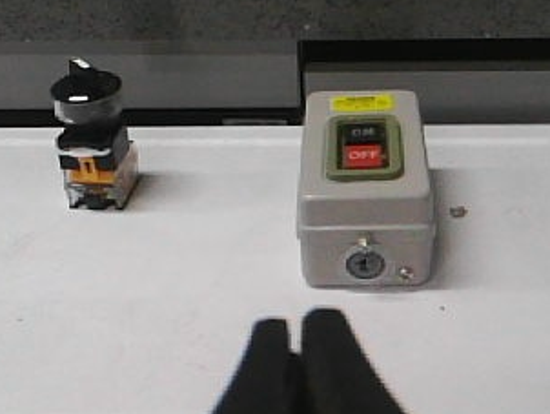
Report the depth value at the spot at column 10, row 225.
46 centimetres
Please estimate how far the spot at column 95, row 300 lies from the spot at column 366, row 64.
21 centimetres
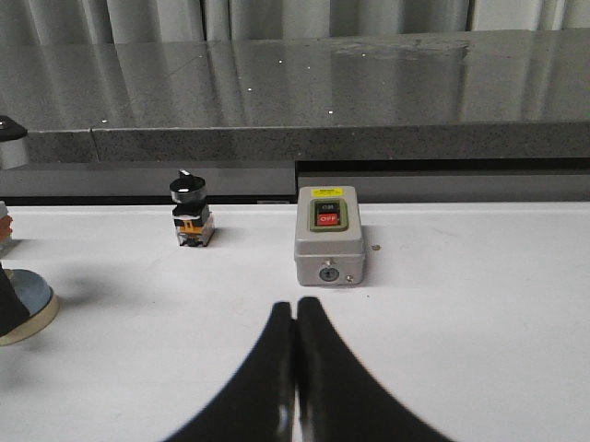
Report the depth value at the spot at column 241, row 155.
50 centimetres
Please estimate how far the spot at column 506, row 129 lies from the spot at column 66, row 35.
105 centimetres
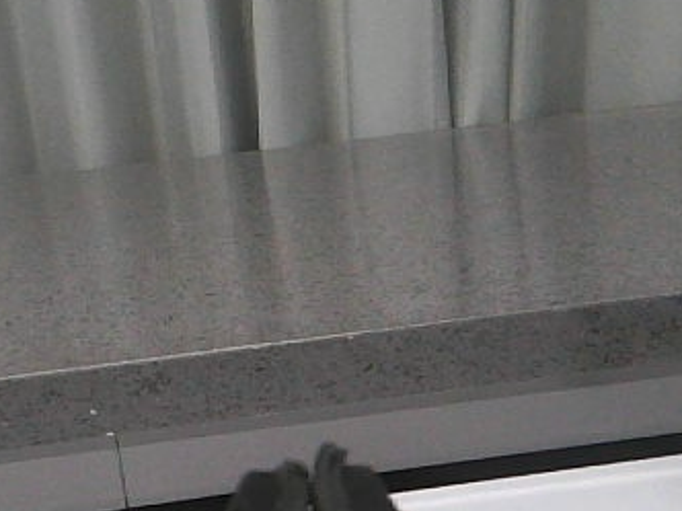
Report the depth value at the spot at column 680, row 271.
56 centimetres
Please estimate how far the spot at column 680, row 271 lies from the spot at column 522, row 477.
14 centimetres
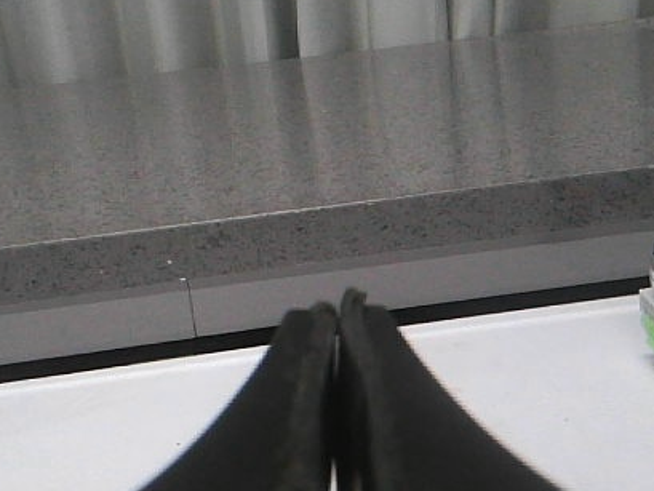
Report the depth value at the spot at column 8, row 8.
108 centimetres
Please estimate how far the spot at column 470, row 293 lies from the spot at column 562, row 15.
73 centimetres
